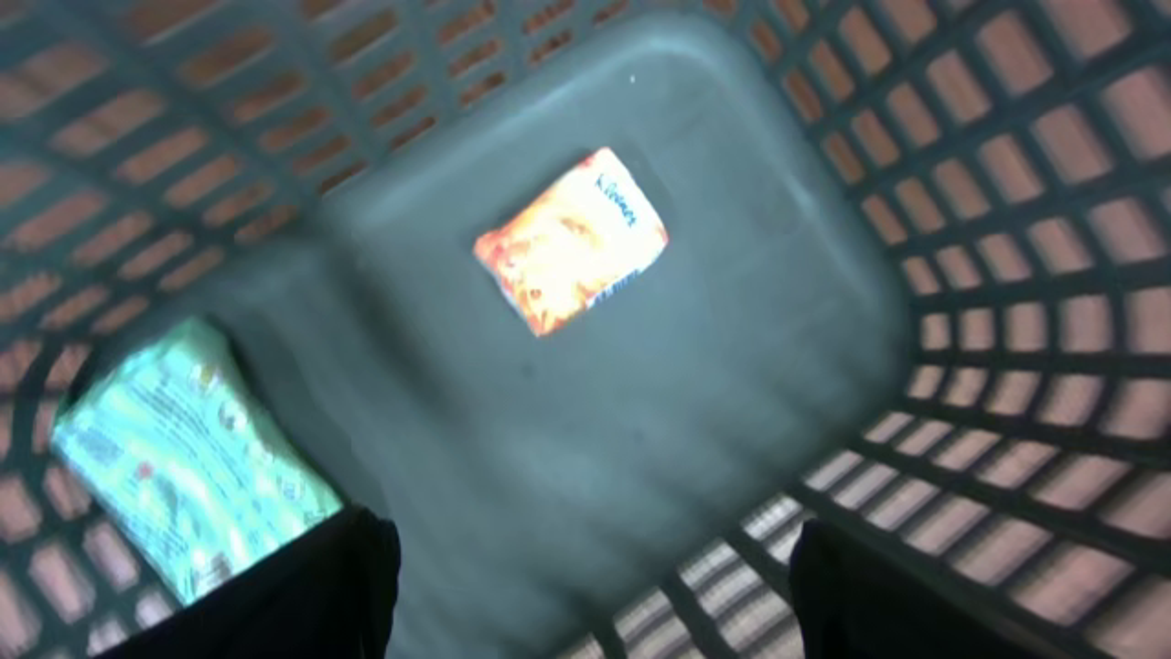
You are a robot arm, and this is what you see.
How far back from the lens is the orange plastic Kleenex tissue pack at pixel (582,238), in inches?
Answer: Looks like 10.2 in.
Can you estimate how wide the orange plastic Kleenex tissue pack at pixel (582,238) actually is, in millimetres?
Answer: I'd put it at 53 mm.
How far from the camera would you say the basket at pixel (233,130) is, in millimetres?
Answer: I'd say 191 mm.
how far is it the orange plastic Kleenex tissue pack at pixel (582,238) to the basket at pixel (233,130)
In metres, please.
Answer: Looks like 0.134 m.
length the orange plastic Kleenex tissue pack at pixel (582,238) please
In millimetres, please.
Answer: About 75 mm.
